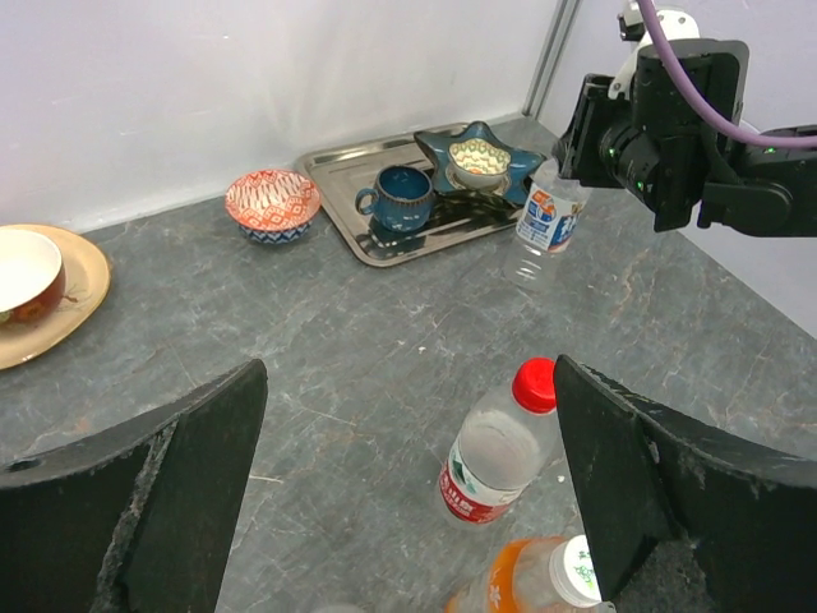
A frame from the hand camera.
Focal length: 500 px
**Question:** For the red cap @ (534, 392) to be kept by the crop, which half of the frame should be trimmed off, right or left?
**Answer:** Left.

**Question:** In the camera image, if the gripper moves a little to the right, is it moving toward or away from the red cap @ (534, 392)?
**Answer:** Toward.

